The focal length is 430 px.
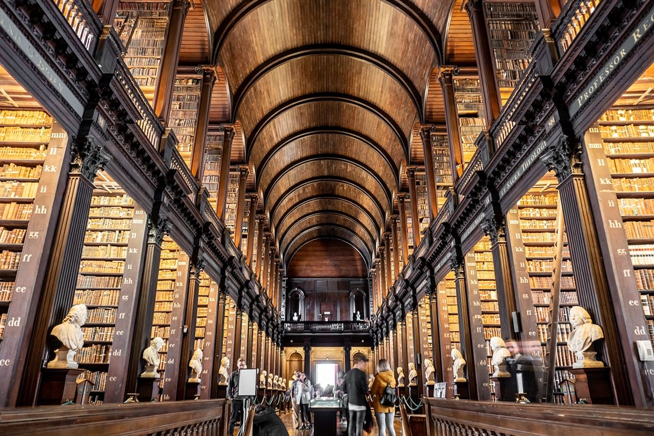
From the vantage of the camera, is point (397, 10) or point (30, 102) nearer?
point (30, 102)

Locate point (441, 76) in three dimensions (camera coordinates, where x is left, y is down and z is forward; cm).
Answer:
(-283, -350, 1063)

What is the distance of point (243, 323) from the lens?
14719 millimetres

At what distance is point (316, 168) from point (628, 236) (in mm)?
17814

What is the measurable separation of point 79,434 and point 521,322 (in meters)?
5.79

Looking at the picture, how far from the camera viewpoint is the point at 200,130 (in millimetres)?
9656

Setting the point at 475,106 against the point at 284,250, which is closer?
the point at 475,106

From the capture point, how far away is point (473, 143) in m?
9.46

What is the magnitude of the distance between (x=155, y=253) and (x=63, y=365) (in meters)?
2.83

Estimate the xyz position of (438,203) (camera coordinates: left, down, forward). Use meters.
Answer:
(-3.12, -0.39, 11.93)

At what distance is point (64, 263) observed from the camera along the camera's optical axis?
4.64 metres

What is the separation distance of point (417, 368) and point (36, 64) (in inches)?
447

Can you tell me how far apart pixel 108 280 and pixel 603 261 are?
23.4 ft

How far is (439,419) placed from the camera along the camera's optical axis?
5.06 metres

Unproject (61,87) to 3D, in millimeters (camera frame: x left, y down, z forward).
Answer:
(2885, -1414, 4656)

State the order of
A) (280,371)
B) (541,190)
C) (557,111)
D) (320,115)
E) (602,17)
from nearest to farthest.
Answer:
(602,17) → (557,111) → (541,190) → (320,115) → (280,371)

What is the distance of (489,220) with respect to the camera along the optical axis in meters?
7.36

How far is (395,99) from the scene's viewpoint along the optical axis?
14.7 meters

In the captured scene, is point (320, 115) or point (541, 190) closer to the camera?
point (541, 190)

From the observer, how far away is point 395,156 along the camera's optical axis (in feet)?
56.9

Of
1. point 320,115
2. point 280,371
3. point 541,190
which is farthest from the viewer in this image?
point 280,371

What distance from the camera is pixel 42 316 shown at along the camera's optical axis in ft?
14.1

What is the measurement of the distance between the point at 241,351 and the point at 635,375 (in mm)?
11860
